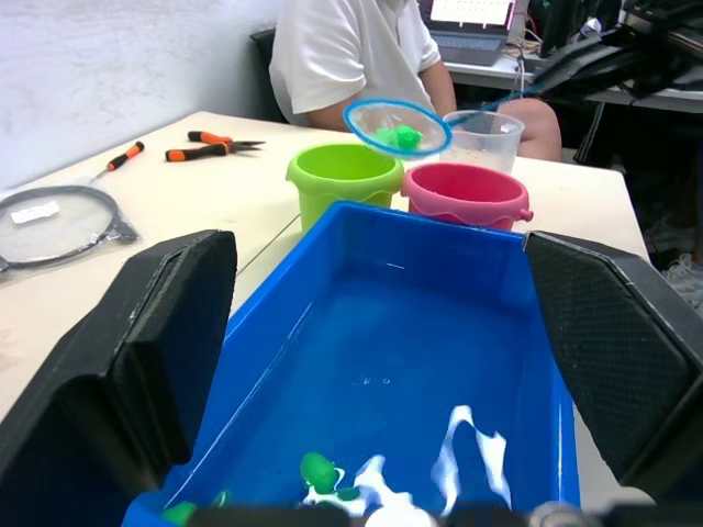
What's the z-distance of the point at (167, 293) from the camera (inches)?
2.5 inches

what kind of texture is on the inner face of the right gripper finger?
a fine grid-like texture

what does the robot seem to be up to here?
scooping items out of a water tray with a net

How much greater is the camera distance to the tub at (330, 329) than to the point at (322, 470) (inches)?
4.1 inches

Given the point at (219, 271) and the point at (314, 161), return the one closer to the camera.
the point at (219, 271)

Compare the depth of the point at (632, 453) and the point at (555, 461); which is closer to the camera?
the point at (632, 453)

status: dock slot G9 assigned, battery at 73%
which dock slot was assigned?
the assigned dock slot is G9.

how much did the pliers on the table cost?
can't tell from a photo

